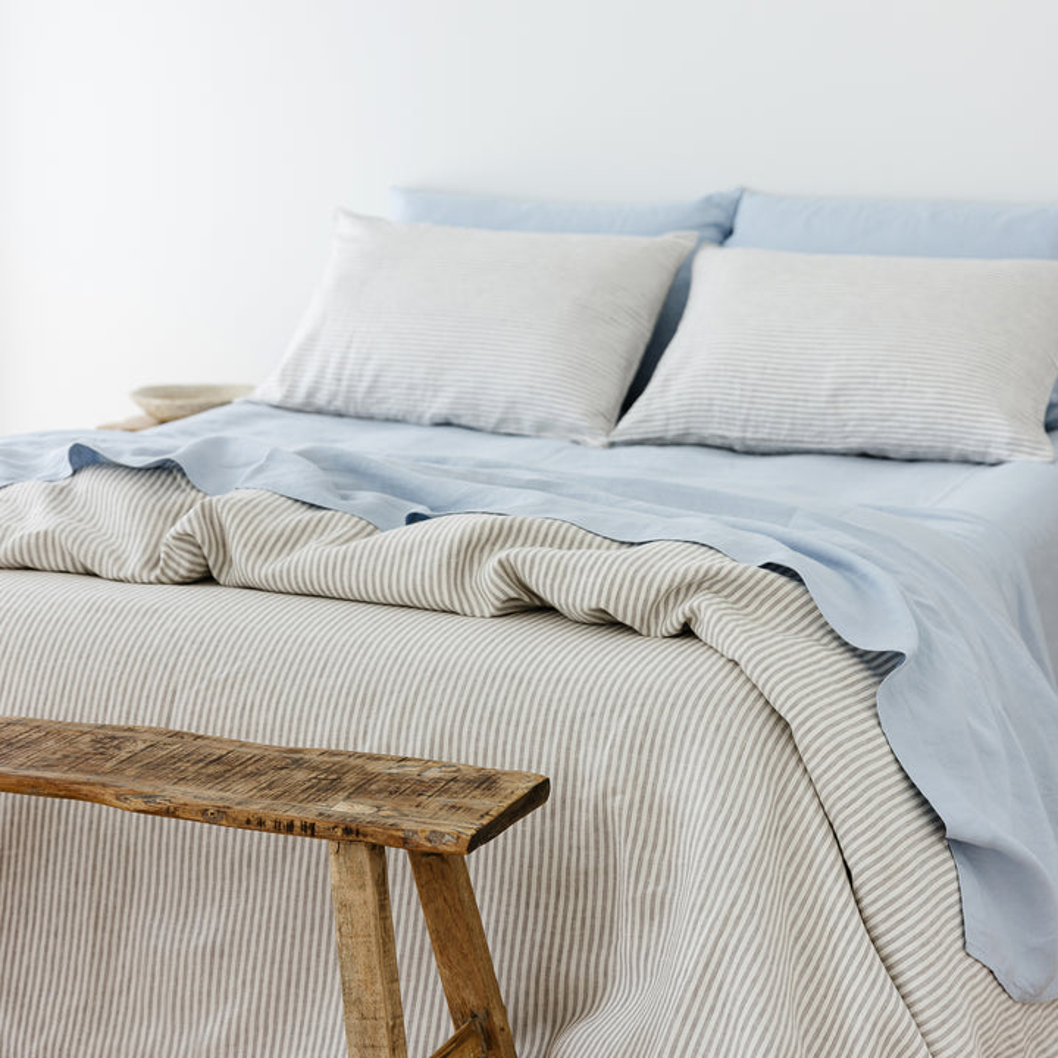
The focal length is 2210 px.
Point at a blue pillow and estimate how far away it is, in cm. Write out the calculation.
Position in the image: (587, 221)
Edge pixels: (393, 191), (722, 241)
Apparent span = √((722 - 393)² + (241 - 191)²) = 333 px
Actual span ≈ 66.9 cm
Depth = focal length × actual span / apparent span = 2210 × 66.9 / 333 = 444.0 cm
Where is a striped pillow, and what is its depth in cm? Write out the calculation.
Position in the image: (478, 325)
Edge pixels: (293, 343), (659, 307)
Apparent span = √((659 - 293)² + (343 - 307)²) = 368 px
Actual span ≈ 68.1 cm
Depth = focal length × actual span / apparent span = 2210 × 68.1 / 368 = 409.0 cm
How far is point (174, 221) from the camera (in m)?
5.035
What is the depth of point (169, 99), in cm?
496.4
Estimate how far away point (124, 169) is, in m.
5.054
